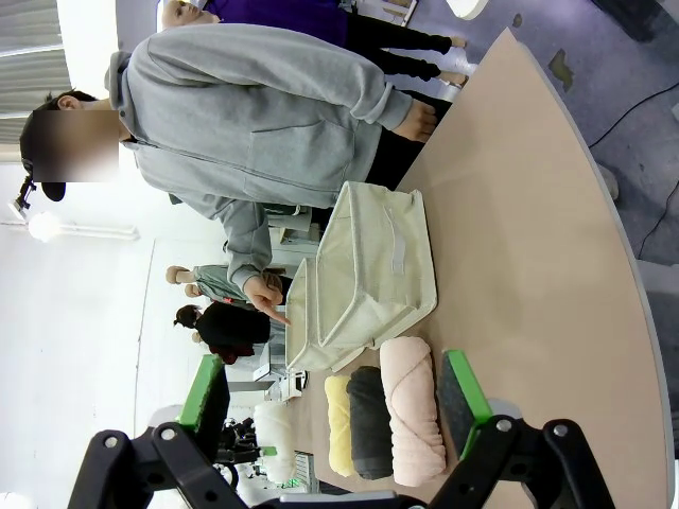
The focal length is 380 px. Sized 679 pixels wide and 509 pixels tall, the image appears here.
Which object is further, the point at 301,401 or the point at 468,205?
the point at 301,401

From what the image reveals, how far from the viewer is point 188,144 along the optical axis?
0.685 metres

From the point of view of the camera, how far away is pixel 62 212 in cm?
402.0

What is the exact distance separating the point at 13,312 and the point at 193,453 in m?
5.273

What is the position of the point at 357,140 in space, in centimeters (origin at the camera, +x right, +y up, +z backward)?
(3.3, 25.1, -76.7)

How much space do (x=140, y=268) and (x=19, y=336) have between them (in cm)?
189.0

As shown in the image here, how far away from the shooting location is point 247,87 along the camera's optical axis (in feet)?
2.104

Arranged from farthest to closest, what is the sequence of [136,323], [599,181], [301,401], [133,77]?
[136,323], [301,401], [133,77], [599,181]

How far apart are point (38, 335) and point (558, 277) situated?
5.067 meters

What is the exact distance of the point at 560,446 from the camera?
3.15 inches

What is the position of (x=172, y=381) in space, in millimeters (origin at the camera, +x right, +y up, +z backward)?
(-2025, -1426, -4167)

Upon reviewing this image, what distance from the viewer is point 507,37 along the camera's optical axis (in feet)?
1.381

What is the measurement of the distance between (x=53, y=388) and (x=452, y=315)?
15.375 feet

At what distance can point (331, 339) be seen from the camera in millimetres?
687

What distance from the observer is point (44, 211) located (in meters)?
3.828

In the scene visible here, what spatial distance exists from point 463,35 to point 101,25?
8.102 ft

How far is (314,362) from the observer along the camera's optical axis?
0.924m

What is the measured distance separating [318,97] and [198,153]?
266 millimetres

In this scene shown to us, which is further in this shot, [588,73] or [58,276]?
[58,276]

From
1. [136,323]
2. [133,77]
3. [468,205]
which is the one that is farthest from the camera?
[136,323]

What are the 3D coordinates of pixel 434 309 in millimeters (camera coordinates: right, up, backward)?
(142, -71, -573)

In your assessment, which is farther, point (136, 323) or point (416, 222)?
point (136, 323)

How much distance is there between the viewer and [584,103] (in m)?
1.071
